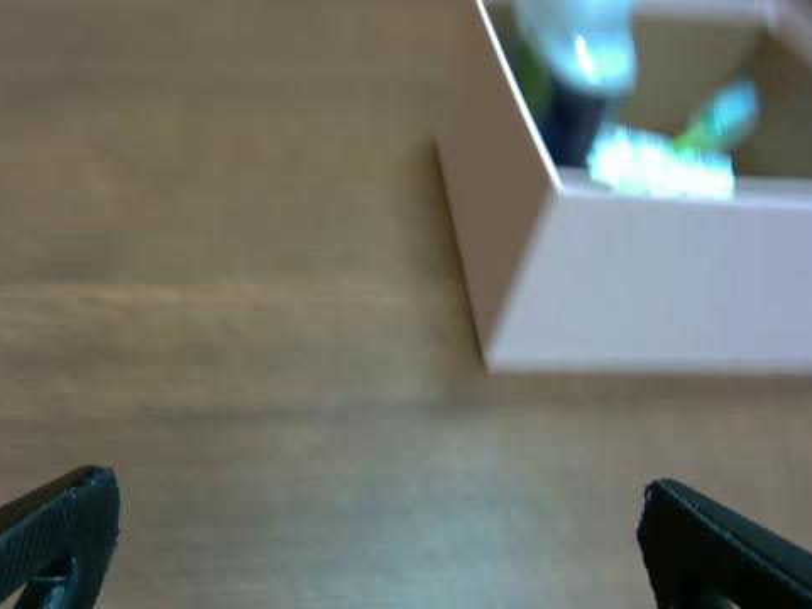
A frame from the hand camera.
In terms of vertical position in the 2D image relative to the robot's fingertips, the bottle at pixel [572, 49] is further up.
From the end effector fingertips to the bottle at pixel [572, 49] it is 0.219 meters.
